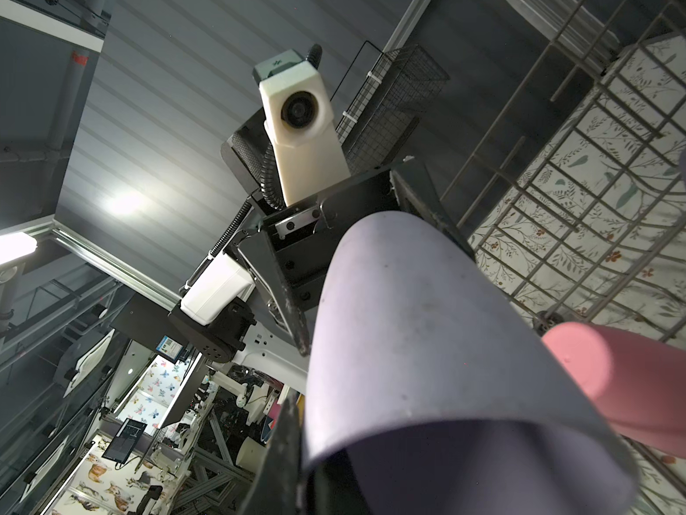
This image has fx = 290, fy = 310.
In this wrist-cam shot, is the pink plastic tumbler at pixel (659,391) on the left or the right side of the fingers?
right

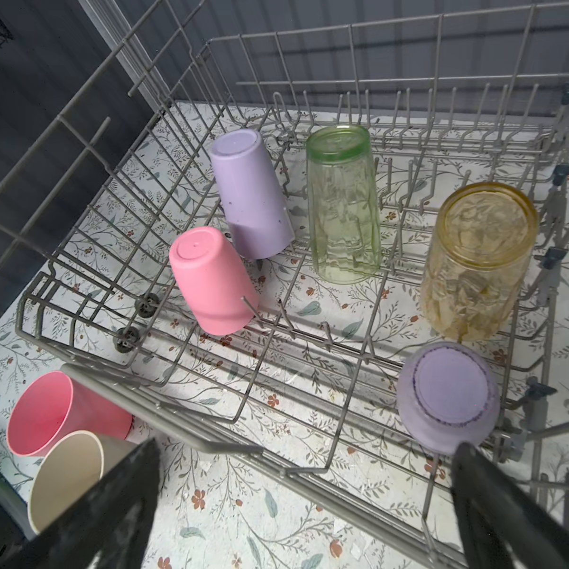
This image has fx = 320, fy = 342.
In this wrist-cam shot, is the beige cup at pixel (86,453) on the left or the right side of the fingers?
left

